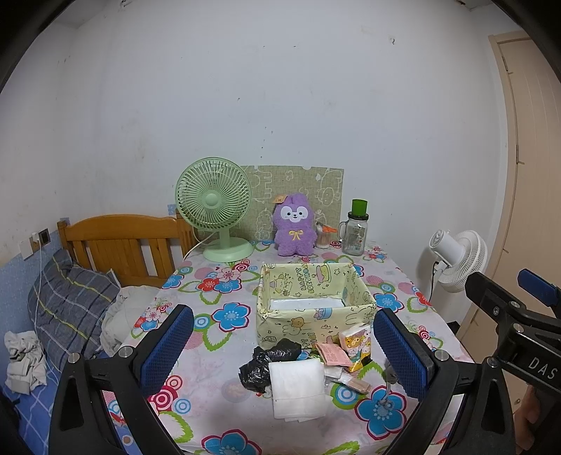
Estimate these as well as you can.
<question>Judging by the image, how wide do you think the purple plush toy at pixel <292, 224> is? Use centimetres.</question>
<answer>Measured across, the purple plush toy at pixel <292, 224> comes to 12.8 centimetres.</answer>
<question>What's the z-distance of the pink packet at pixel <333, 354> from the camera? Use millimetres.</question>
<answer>The pink packet at pixel <333, 354> lies at roughly 284 millimetres from the camera.</answer>
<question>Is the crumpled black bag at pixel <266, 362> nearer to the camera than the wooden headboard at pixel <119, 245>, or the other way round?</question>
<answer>Of the two, the wooden headboard at pixel <119, 245> and the crumpled black bag at pixel <266, 362>, the one nearest the camera is the crumpled black bag.</answer>
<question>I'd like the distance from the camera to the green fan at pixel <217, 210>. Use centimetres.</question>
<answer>The depth of the green fan at pixel <217, 210> is 55.5 centimetres.</answer>
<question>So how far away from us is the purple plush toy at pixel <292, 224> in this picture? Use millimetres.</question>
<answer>In this image, the depth of the purple plush toy at pixel <292, 224> is roughly 689 millimetres.</answer>
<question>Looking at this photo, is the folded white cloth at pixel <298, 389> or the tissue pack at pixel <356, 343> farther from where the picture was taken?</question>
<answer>Of the folded white cloth at pixel <298, 389> and the tissue pack at pixel <356, 343>, the camera is farther from the tissue pack.</answer>
